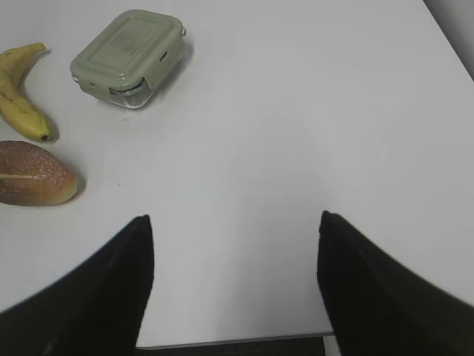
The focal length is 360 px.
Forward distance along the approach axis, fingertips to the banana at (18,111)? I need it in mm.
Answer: 332 millimeters
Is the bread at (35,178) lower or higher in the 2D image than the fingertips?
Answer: Higher
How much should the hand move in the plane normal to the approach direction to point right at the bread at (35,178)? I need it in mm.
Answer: Left by 191 millimeters / down by 87 millimeters
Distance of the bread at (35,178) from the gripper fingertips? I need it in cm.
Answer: 30.8 centimeters
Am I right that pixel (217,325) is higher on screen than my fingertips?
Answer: No
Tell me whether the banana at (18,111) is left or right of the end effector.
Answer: Left
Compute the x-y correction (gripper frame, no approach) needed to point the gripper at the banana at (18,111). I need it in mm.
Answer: Left by 253 millimeters / down by 51 millimeters
